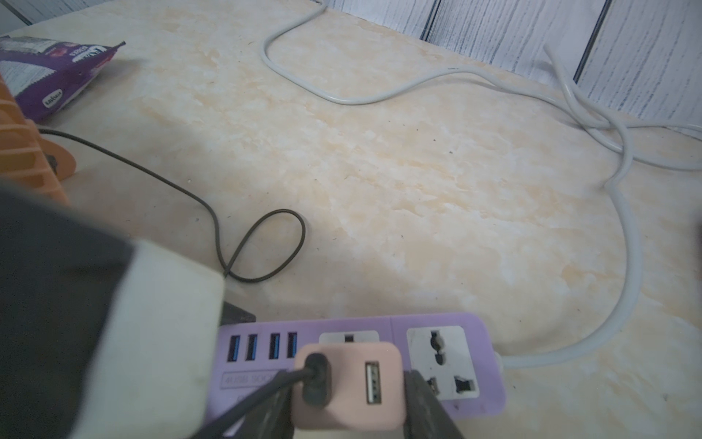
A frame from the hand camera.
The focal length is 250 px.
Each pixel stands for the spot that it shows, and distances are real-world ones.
A straight line from pixel (478, 370) to pixel (566, 377) would be 3.1 inches long.
The camera sees pixel (421, 233) at a depth of 7.8 inches.
The distance between the lens and pixel (502, 247) is 7.7 inches.
